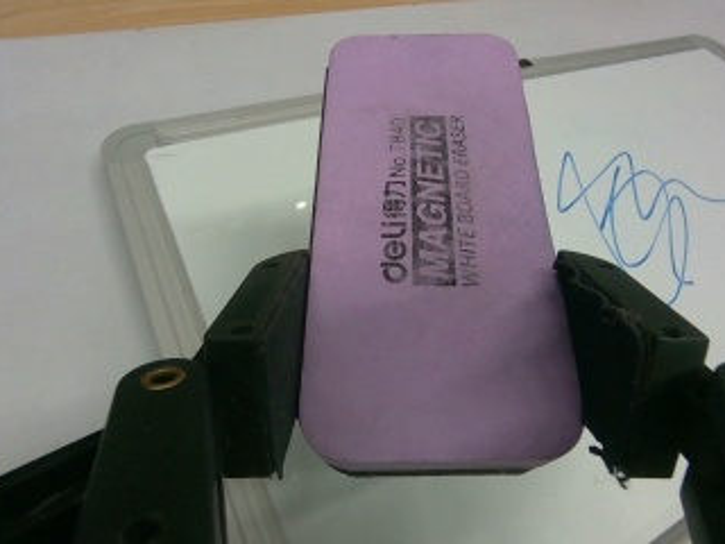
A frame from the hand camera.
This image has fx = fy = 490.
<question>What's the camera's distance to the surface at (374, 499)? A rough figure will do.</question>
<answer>152 millimetres</answer>
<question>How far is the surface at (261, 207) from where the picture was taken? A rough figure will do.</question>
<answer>219 millimetres</answer>
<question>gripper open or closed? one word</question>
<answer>Closed</answer>
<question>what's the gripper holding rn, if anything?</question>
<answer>It's holding a purple magnetic whiteboard eraser.</answer>
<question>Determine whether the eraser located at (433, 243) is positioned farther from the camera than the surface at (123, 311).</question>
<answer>no</answer>
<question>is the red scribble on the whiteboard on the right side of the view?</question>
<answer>Yes, but the scribble is blue.</answer>
